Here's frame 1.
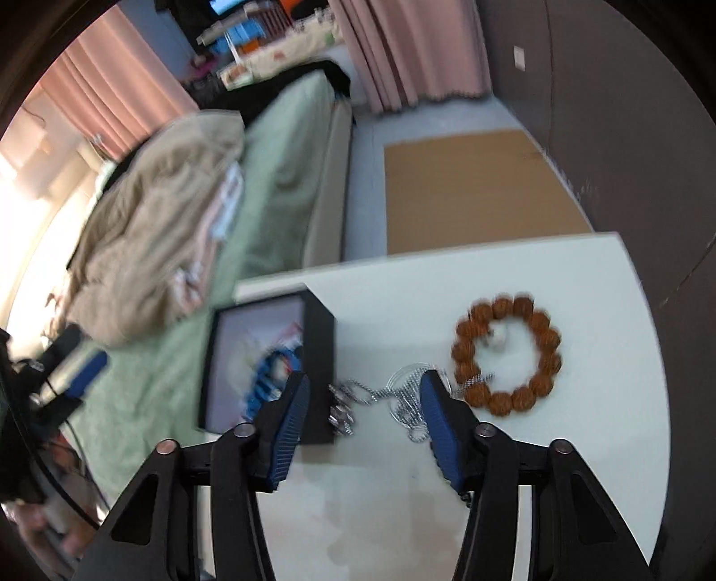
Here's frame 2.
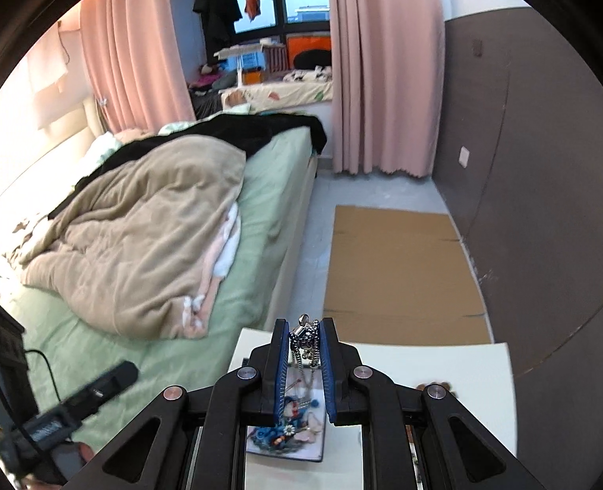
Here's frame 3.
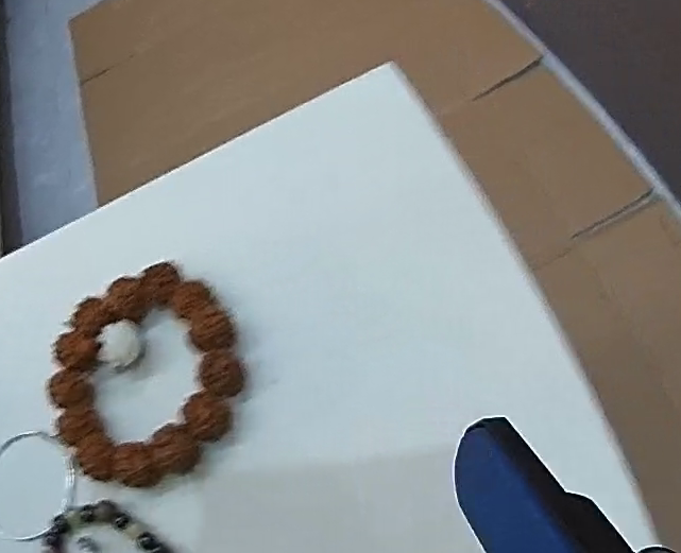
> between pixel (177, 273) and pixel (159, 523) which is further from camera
pixel (177, 273)
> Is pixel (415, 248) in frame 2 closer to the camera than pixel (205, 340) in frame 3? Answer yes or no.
No
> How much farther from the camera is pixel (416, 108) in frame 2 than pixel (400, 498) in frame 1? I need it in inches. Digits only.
39.3
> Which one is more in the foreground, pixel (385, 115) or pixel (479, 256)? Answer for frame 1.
pixel (479, 256)
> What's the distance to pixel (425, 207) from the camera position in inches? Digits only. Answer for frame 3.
10.5
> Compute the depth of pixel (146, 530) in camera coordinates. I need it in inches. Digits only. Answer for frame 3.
9.0
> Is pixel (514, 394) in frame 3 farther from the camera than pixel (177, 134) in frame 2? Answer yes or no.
No
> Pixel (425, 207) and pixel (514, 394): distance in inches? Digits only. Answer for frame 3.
3.4
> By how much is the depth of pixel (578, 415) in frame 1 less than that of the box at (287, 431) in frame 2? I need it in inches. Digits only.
2.9
